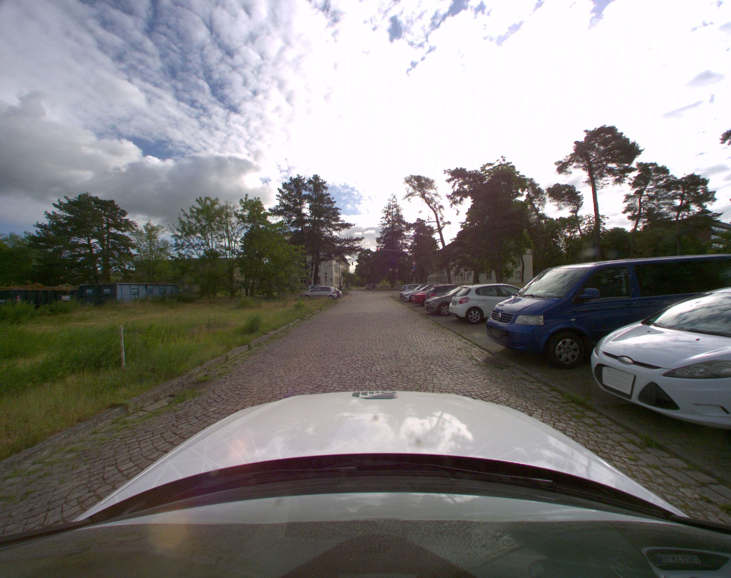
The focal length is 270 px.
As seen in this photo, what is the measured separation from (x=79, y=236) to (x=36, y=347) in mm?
56631

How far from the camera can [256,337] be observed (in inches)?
324

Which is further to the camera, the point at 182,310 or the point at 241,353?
the point at 182,310

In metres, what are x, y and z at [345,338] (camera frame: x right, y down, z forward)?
(-0.71, 1.45, 7.84)

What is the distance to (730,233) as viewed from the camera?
65541mm

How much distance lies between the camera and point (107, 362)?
5.01m

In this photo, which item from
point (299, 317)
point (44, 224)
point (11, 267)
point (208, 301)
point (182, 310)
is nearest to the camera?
point (299, 317)

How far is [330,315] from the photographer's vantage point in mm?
14167

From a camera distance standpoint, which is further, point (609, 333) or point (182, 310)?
point (182, 310)

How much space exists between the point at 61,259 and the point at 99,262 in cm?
1065

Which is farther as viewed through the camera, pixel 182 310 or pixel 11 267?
pixel 11 267

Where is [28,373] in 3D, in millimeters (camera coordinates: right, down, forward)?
(-5191, 1286, 4147)

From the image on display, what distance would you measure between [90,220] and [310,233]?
140 feet

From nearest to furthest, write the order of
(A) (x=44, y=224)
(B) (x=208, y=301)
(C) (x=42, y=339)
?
(C) (x=42, y=339)
(B) (x=208, y=301)
(A) (x=44, y=224)

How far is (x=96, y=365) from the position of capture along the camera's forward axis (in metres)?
4.88

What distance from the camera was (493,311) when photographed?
624cm

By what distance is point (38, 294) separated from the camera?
20.8 m

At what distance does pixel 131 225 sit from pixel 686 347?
252 feet

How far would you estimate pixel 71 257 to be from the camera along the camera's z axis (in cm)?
4718

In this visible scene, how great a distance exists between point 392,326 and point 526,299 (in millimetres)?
5023

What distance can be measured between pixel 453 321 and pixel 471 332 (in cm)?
252

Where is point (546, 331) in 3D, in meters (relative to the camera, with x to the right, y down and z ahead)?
(3.22, 0.80, 5.00)

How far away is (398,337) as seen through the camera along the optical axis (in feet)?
25.6
